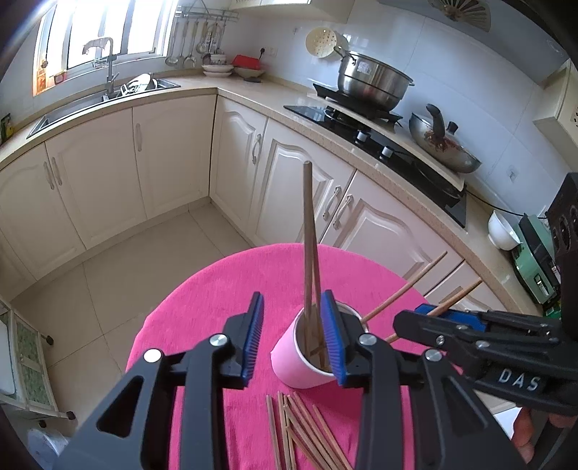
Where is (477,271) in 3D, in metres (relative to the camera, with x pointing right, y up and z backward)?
(0.499, -0.077, -0.433)

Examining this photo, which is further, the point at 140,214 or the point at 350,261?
the point at 140,214

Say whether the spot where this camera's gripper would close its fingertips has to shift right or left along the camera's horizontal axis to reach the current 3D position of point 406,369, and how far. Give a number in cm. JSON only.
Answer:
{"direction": "right", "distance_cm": 4.2}

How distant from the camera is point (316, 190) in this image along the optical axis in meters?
0.739

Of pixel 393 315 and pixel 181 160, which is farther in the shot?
pixel 181 160

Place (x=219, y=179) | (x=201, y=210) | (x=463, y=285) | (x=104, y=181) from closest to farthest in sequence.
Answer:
(x=463, y=285), (x=104, y=181), (x=219, y=179), (x=201, y=210)

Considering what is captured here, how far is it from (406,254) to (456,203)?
0.877 feet

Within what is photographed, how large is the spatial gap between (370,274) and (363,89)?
26.04 inches

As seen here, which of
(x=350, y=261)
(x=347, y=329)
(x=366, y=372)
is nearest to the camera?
(x=366, y=372)

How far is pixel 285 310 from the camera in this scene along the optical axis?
311mm

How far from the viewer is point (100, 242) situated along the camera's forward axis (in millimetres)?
891

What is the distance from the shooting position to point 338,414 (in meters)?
0.220

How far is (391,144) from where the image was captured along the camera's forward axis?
0.647 metres

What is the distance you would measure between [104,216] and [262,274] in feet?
3.404

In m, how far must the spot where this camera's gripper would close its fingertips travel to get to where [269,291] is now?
0.202

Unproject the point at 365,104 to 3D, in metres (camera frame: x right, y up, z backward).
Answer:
(0.270, 0.502, -0.661)

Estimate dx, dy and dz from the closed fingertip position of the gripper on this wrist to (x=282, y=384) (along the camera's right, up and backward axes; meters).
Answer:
(-0.010, -0.142, -0.107)

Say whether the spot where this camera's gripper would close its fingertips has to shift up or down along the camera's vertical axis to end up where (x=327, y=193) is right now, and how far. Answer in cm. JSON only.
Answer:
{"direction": "up", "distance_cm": 19.5}

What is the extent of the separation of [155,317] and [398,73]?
934 millimetres

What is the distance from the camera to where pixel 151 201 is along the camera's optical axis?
3.371 feet

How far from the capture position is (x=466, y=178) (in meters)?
0.760

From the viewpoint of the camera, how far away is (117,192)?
0.820m

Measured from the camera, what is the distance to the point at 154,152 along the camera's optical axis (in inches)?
33.44

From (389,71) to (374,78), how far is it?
0.217ft

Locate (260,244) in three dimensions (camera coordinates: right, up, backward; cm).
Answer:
(-16.0, -1.0, -117.1)

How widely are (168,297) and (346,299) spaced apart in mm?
275

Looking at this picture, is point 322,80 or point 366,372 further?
point 322,80
